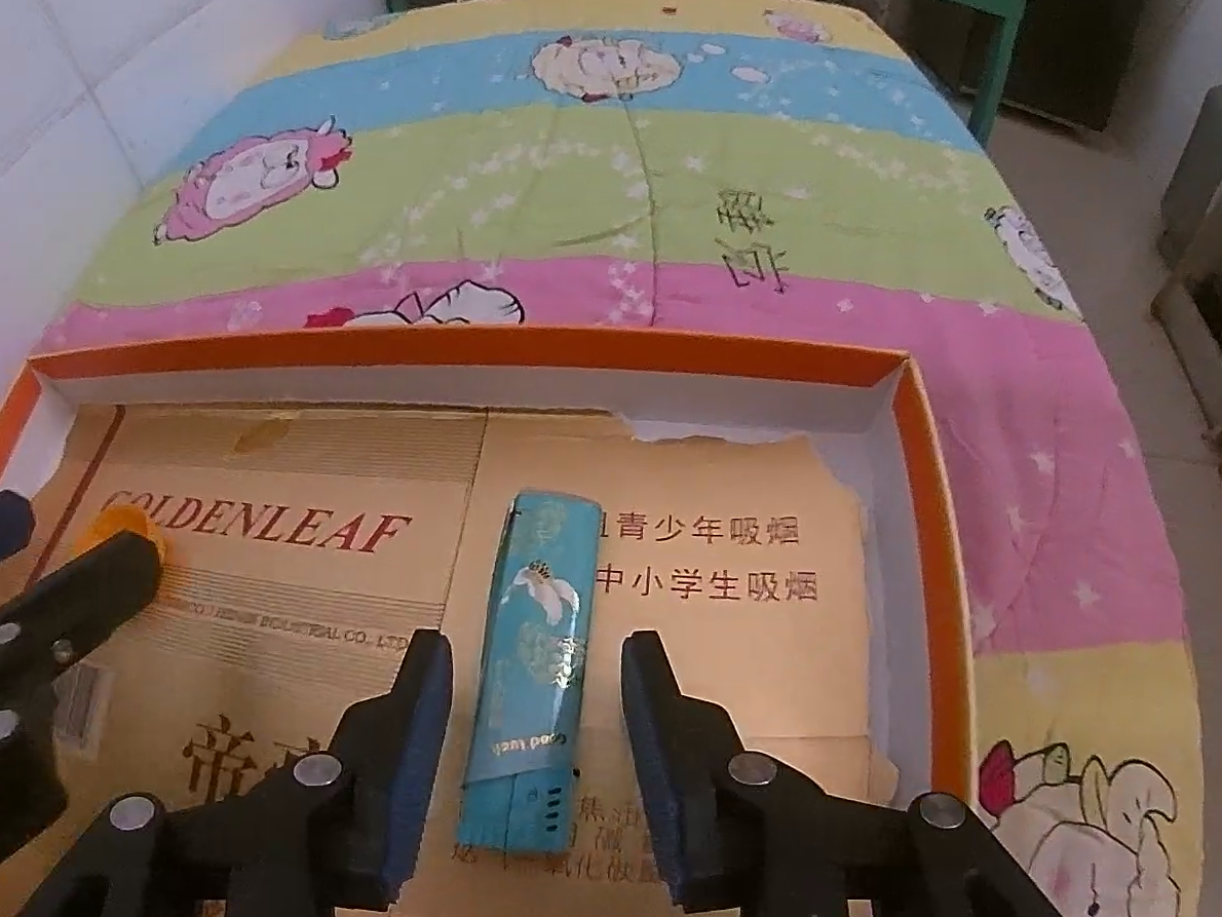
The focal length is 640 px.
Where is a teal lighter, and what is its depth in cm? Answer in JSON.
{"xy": [521, 761], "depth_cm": 11.7}
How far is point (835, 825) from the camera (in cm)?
6.8
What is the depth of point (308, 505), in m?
0.171
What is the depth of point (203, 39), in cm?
34.0
